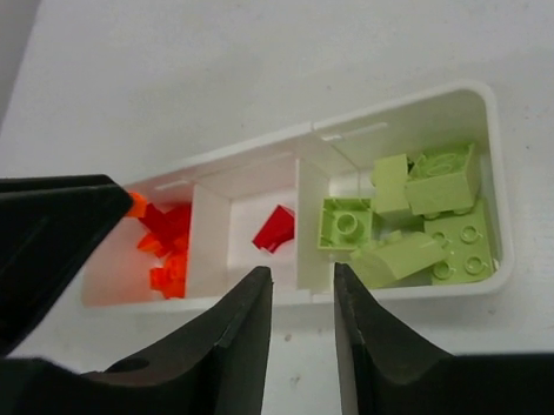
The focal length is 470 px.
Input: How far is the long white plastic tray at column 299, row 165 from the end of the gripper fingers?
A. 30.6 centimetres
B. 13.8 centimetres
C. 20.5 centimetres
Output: B
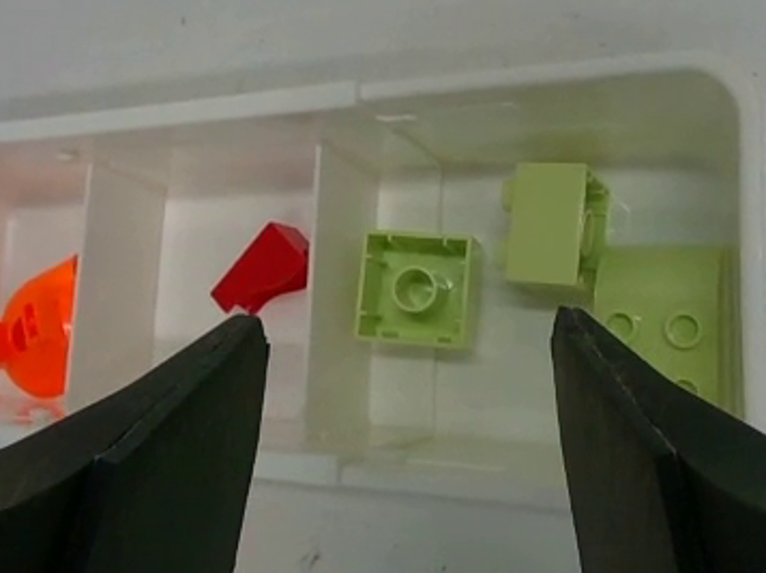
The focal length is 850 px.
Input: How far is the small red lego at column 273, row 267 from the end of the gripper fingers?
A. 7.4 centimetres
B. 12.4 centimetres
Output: B
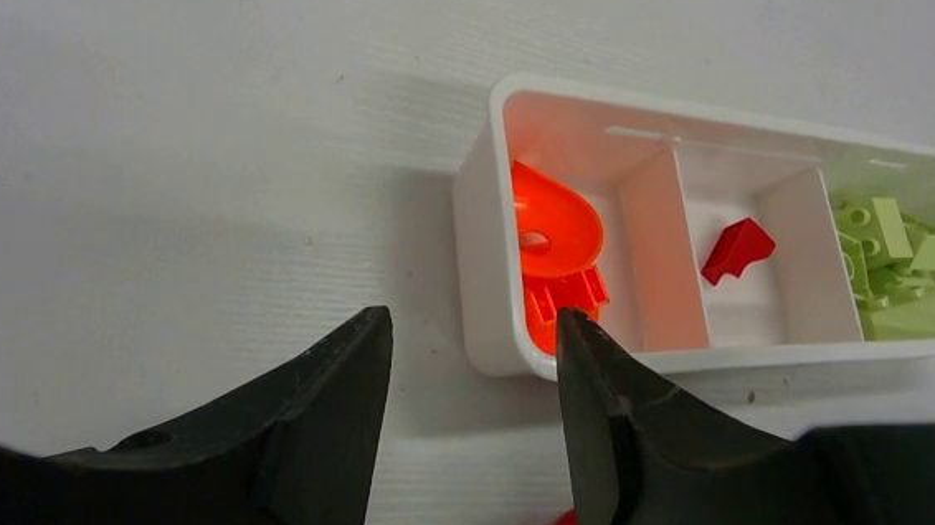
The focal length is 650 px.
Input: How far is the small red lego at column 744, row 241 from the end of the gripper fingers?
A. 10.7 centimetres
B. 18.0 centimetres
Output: B
